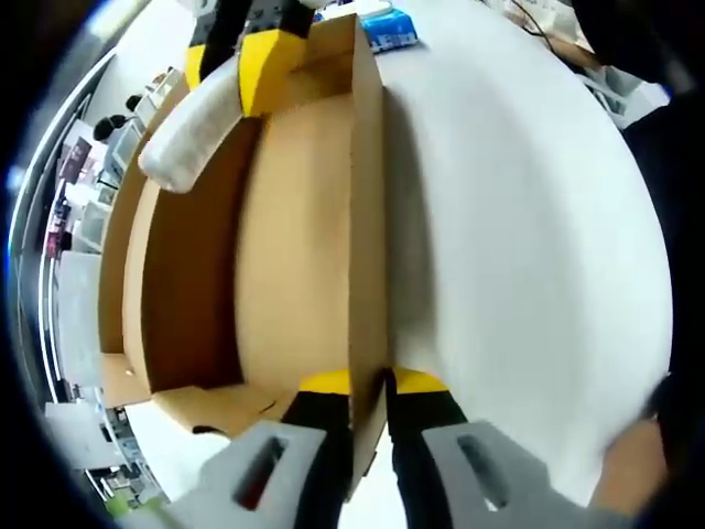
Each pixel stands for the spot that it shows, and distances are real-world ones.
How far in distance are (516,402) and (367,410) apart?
115 mm

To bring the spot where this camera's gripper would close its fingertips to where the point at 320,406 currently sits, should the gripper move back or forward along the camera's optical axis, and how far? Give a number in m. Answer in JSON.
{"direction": "back", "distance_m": 0.052}

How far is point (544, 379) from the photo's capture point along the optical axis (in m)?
0.12

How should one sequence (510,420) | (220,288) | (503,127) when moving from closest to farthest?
1. (510,420)
2. (503,127)
3. (220,288)

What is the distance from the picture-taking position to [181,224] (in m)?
0.15

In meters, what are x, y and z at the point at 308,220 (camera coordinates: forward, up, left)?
(0.184, 0.038, 0.049)

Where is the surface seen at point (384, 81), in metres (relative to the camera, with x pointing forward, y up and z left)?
(0.190, 0.199, -0.017)

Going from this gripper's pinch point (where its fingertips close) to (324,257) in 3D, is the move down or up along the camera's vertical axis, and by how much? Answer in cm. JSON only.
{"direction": "up", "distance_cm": 5.8}

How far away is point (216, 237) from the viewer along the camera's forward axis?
18.4 cm

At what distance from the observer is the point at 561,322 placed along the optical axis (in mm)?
119

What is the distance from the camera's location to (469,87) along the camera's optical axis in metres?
0.16

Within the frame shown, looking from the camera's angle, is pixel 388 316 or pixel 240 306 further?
pixel 240 306

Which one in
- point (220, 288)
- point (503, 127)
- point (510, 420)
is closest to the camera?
point (510, 420)

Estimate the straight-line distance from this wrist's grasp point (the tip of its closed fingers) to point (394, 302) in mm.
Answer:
44

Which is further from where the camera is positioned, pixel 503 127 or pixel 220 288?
pixel 220 288

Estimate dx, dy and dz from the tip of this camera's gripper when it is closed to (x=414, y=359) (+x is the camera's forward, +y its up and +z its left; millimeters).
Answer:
(20, -11, -33)

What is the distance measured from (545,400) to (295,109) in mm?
365

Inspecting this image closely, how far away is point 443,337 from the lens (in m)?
0.14

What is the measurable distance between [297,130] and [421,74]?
0.15 meters

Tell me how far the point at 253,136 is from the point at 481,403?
0.34m

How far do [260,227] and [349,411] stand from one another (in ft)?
0.59

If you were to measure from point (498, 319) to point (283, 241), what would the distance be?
17.6cm

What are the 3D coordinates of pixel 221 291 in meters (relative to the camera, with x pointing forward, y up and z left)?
(0.188, -0.023, 0.139)

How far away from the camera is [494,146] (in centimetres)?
15.1

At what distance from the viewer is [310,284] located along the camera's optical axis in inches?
6.88

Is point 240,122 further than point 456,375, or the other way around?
point 240,122

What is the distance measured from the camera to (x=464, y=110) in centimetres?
16.2
